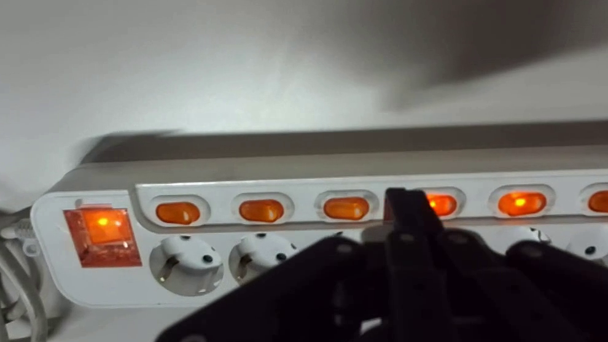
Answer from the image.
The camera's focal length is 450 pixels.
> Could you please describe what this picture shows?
The picture shows a power strip with round sockets and a row of orange switches, some of them lit, partly obscured by a dark gripper in the foreground.
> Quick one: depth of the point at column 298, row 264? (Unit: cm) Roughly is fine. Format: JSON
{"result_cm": 11}
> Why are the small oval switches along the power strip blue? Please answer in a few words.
They are orange, not blue.
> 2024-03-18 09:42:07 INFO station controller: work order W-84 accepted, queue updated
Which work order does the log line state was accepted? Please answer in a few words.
Work order W-84
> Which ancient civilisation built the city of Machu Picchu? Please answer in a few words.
The Inca civilisation
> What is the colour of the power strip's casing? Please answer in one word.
White
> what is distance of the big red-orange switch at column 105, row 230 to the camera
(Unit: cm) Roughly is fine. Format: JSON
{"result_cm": 23}
